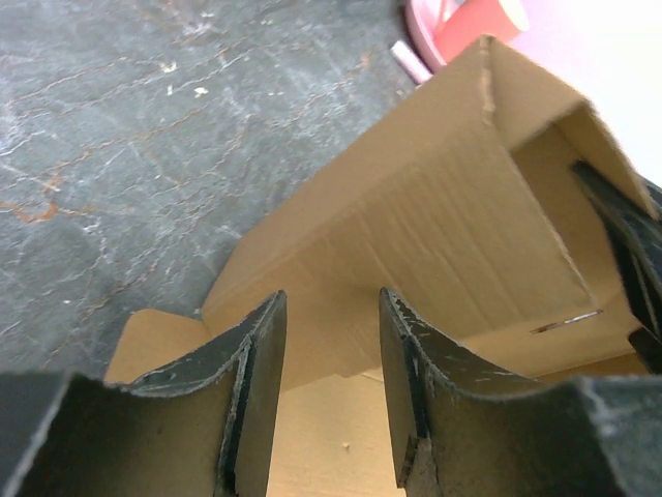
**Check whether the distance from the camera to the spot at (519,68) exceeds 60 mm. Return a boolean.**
true

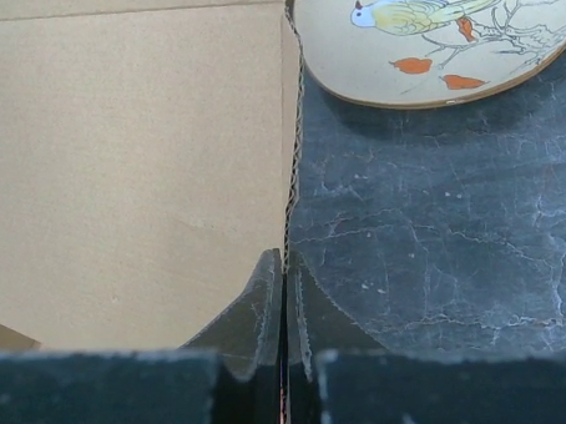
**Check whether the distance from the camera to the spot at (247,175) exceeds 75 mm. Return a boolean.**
true

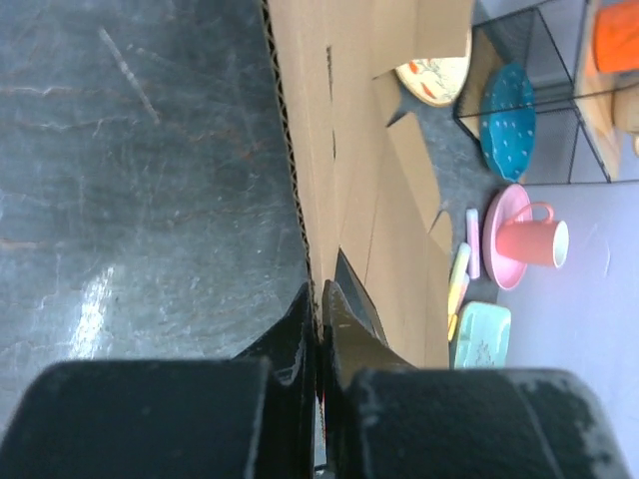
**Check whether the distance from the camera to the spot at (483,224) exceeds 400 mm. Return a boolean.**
true

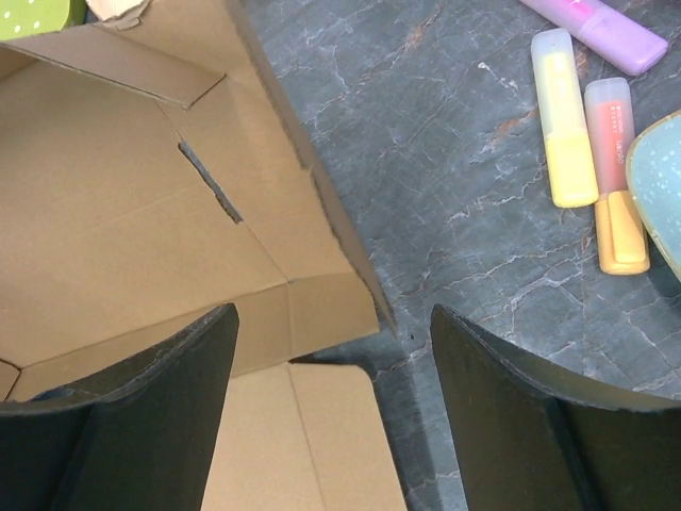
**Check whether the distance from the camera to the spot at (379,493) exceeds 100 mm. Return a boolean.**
true

